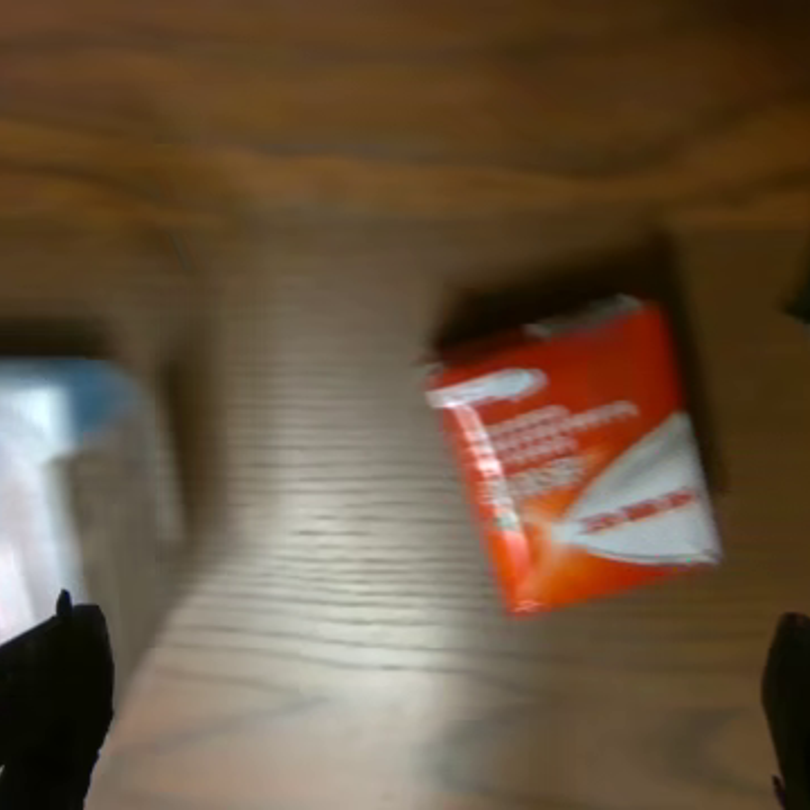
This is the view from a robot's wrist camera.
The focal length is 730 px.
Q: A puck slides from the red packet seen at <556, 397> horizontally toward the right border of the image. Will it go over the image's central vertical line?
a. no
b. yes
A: a
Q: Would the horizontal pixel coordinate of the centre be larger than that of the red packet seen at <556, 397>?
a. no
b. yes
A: a
